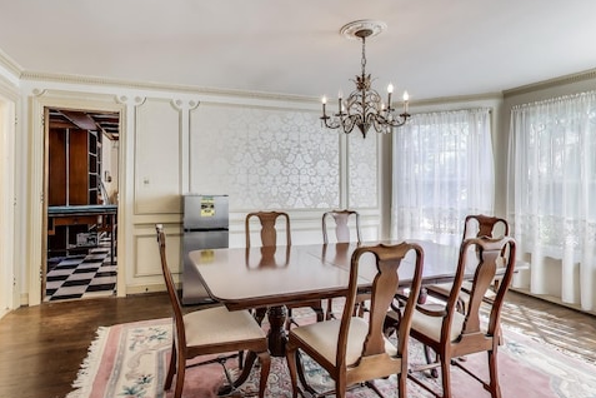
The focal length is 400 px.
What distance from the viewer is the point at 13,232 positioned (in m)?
4.00

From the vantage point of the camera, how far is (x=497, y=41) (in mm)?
3109

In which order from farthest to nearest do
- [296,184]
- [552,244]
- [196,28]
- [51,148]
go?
[51,148] > [296,184] > [552,244] > [196,28]

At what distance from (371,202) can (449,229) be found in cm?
111

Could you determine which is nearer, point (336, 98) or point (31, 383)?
point (31, 383)

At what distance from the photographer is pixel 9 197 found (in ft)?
12.9

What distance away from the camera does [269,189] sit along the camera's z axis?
196 inches

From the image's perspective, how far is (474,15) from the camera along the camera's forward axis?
8.67 ft

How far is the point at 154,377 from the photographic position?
2.55 meters

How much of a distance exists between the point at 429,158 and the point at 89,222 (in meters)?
5.69

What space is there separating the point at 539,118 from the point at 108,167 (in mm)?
8808

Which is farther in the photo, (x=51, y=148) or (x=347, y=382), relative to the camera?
(x=51, y=148)

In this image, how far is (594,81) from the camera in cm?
374

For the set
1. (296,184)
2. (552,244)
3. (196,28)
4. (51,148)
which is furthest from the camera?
(51,148)

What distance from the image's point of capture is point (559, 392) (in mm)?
2262

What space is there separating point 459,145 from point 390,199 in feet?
3.78

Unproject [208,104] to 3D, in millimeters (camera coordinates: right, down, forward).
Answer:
(-1033, -1086, 4740)

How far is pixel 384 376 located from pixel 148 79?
3.85m

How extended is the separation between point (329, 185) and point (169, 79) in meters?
2.26

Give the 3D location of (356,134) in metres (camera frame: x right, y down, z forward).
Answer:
(0.80, -0.86, 5.37)

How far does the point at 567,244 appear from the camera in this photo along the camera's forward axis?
151 inches

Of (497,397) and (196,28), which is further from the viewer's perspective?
(196,28)

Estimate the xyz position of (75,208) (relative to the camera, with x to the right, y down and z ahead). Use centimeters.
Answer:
(-355, 16, 656)
